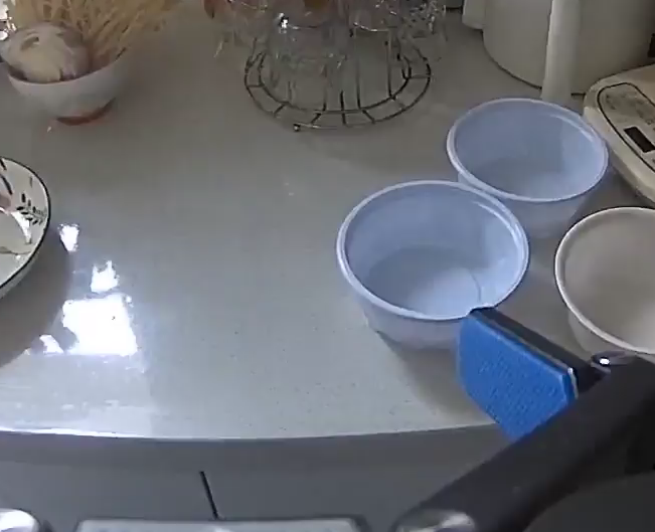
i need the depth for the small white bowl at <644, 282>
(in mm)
About 475 millimetres.
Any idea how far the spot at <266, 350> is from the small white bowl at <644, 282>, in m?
About 0.257 metres apart.
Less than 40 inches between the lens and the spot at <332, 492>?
Yep.
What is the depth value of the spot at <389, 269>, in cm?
Looks like 48.7 centimetres.
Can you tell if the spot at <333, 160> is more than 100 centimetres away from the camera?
Nope.
